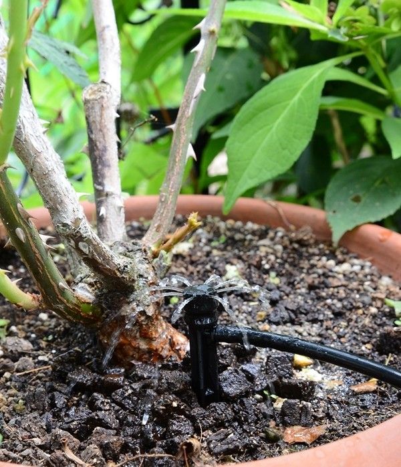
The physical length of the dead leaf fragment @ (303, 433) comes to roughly 19 millimetres.
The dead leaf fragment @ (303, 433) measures 7 millimetres across.
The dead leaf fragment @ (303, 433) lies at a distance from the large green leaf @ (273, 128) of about 216 millimetres.
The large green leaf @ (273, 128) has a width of 45 millimetres.
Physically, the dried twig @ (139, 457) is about 29 millimetres in length.
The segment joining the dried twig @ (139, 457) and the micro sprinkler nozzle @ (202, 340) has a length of 59 millimetres.
